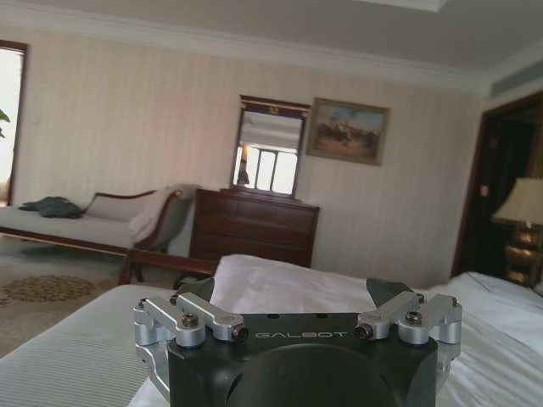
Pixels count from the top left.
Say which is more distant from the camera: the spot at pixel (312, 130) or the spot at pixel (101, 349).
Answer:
The spot at pixel (312, 130).
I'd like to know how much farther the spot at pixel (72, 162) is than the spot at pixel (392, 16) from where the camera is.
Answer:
0.90 meters.
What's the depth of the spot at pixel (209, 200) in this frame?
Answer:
3.13 meters.
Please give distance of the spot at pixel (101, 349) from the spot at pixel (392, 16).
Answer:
2.96 meters.
